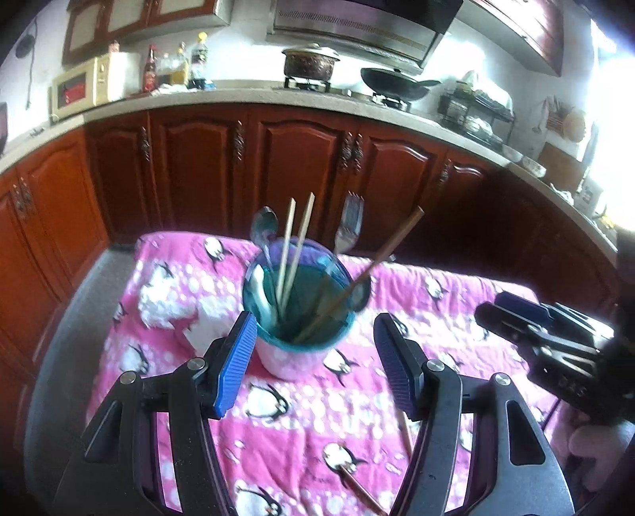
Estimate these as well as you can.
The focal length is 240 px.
**Question:** Relative to the camera, is the surface at (246, 245) farther off than the surface at (331, 351)? Write 1 for yes and 0 for no.
**Answer:** 1

**Question:** Relative to the camera, is the surface at (134, 285) farther off than the surface at (380, 342)? Write 1 for yes and 0 for no.
**Answer:** 1

**Question:** Relative to the camera, is the surface at (188, 102) farther off than the surface at (471, 180)? Write 1 for yes and 0 for no.
**Answer:** 0

**Question:** Report the depth value at the surface at (436, 310).
**Answer:** 389 mm

**Question:** how far away is the surface at (380, 342) from the surface at (331, 351)
**Answer:** 237 mm

